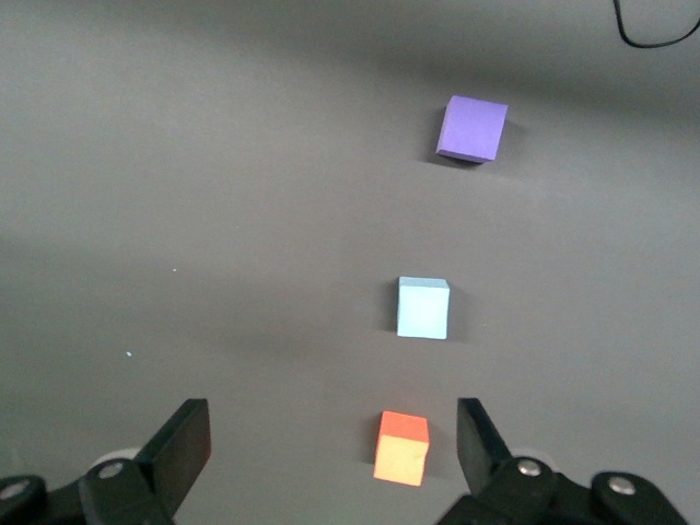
Input: Tell me how far into the scene the surface at (586, 201) sits, measured from the camera.
Output: 0.520 meters
Input: is the surface at (595, 202) behind the surface at (363, 501) depth-wise
Output: No
Input: please estimate depth for the surface at (457, 362)
Output: 0.568 meters
Input: Along the viewing direction, how far away is the surface at (42, 363)?
Output: 0.627 meters
Input: How much distance lies between the surface at (42, 363) and the surface at (363, 501), point to point?
Output: 0.520 meters
